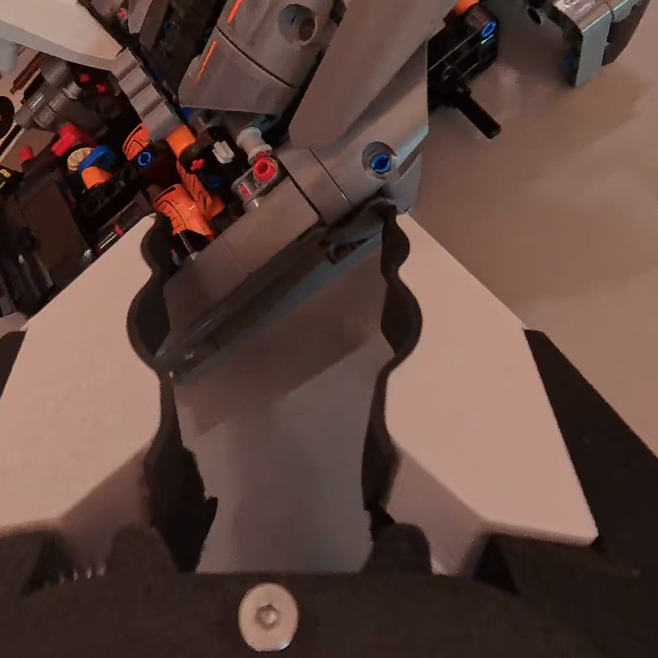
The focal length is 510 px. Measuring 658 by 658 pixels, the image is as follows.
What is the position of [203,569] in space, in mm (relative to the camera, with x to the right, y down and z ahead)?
(-43, 77, 176)

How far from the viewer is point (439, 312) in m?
0.10

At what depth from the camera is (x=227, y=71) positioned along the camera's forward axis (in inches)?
4.43

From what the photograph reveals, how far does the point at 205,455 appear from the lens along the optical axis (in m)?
0.18

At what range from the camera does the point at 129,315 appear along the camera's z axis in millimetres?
90

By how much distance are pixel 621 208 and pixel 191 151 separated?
12.2 cm

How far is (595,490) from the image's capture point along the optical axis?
0.07 m

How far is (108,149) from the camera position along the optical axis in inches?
6.12

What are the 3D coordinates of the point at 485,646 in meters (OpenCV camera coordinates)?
(0.014, 0.029, 0.054)

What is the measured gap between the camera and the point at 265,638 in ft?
0.18

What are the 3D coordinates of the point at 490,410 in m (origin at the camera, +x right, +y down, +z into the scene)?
(0.023, 0.011, 0.081)

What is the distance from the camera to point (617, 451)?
3.07 inches

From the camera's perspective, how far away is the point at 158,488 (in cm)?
7.4
